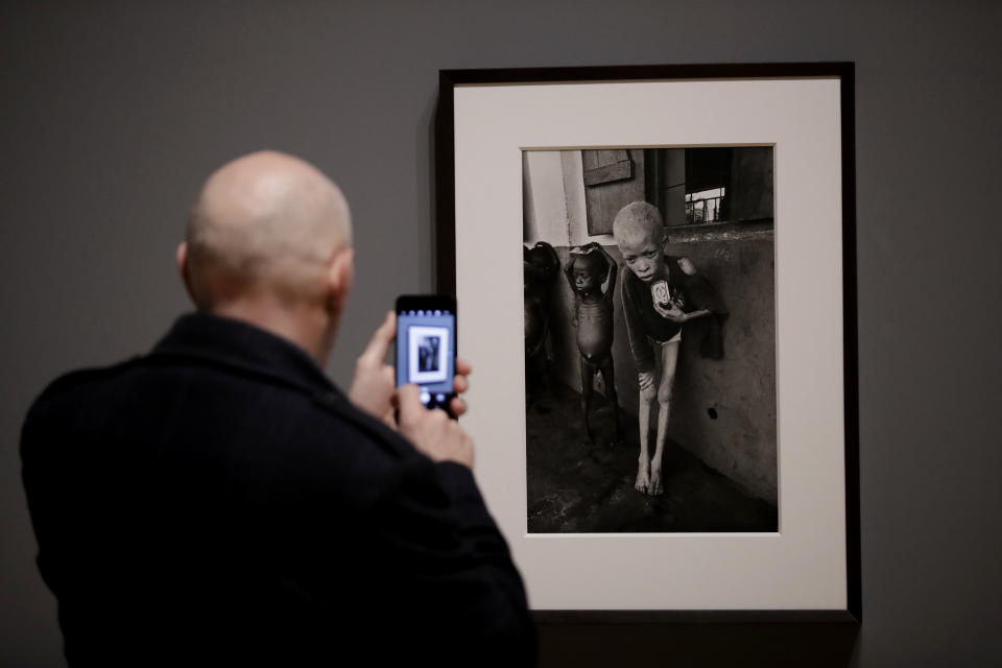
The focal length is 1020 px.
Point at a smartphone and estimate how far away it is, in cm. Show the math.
Location: (427, 347)
Edge pixels: (422, 294), (433, 407)
Apparent size = √((433 − 422)² + (407 − 294)²) = 114 px
Physical size ≈ 12.6 cm
Depth = focal length × physical size / apparent size = 1020 × 12.6 / 114 = 112.7 cm
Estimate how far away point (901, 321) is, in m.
1.43
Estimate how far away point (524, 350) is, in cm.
141.8
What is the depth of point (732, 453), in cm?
141.3
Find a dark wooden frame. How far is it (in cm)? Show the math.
Location: (848, 280)
Edge pixels: (585, 67), (852, 622)
Apparent size = √((852 − 585)² + (622 − 67)²) = 616 px
Physical size ≈ 84.5 cm
Depth = focal length × physical size / apparent size = 1020 × 84.5 / 616 = 139.9 cm
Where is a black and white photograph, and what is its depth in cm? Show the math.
Location: (650, 339)
Edge pixels: (647, 148), (653, 530)
Apparent size = √((653 − 647)² + (530 − 148)²) = 382 px
Physical size ≈ 52.9 cm
Depth = focal length × physical size / apparent size = 1020 × 52.9 / 382 = 141.3 cm
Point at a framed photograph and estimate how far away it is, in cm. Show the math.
Location: (658, 334)
Edge pixels: (612, 67), (712, 618)
Apparent size = √((712 − 612)² + (618 − 67)²) = 560 px
Physical size ≈ 77.3 cm
Depth = focal length × physical size / apparent size = 1020 × 77.3 / 560 = 140.8 cm
